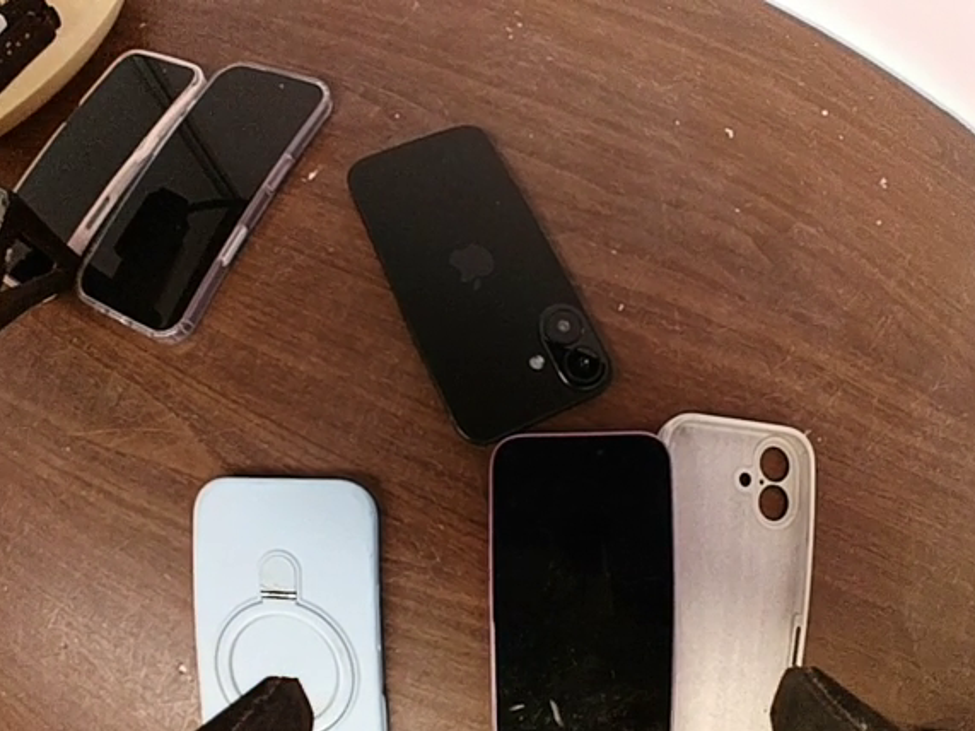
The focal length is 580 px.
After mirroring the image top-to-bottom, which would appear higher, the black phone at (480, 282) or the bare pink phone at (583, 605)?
The bare pink phone.

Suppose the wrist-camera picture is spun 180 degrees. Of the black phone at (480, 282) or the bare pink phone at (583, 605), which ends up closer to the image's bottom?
The black phone.

